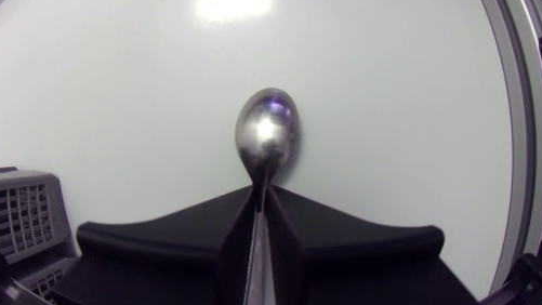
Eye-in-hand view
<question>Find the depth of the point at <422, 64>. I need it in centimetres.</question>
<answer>10.9</answer>
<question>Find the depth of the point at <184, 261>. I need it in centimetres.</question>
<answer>3.8</answer>
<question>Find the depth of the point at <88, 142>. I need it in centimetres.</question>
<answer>12.1</answer>
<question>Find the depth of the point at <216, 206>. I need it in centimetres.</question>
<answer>7.5</answer>
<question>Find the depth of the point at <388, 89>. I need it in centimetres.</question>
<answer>11.1</answer>
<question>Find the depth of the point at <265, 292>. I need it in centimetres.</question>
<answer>12.1</answer>
